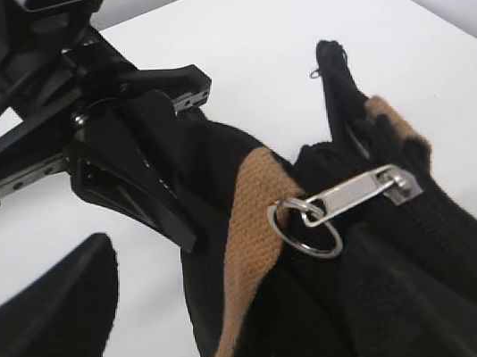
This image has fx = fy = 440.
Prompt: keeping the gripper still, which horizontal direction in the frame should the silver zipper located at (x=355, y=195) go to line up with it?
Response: Left.

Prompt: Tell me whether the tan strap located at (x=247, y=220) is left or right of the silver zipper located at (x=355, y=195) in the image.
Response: Left.

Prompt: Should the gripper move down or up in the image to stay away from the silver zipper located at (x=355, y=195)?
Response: Down.

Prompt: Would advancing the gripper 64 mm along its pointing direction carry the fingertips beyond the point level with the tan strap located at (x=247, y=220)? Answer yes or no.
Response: Yes.

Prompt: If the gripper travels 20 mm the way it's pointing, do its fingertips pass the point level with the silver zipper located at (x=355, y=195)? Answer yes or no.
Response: Yes.

